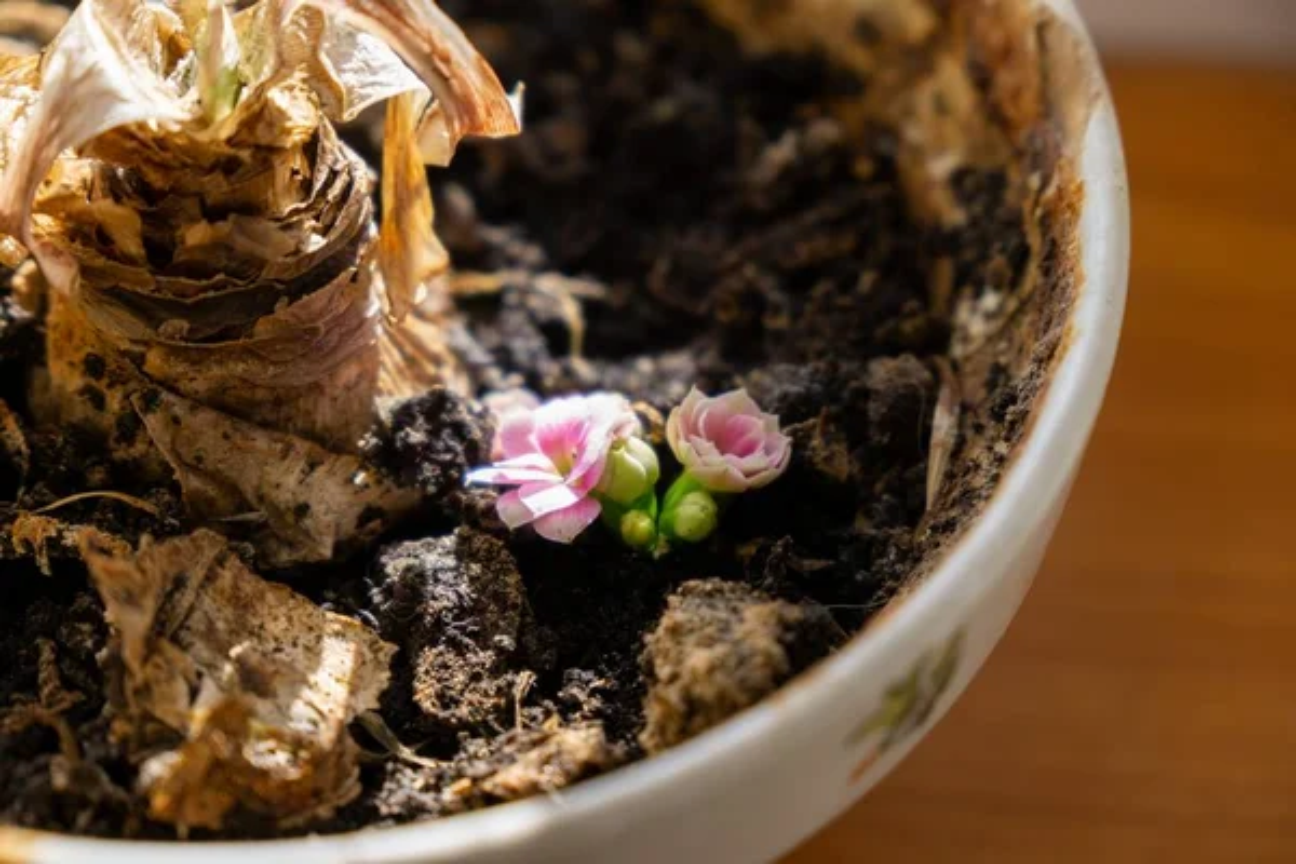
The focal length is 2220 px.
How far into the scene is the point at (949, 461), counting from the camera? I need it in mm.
roughly 230 mm
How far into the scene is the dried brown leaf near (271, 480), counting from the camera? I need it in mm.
roughly 221 mm
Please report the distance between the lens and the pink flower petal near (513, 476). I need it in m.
roughly 0.218 m
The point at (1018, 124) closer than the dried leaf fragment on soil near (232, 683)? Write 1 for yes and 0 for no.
0
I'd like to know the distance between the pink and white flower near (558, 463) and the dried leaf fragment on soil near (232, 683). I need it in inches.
roughly 1.7 in
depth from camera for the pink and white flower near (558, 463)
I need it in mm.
roughly 226 mm
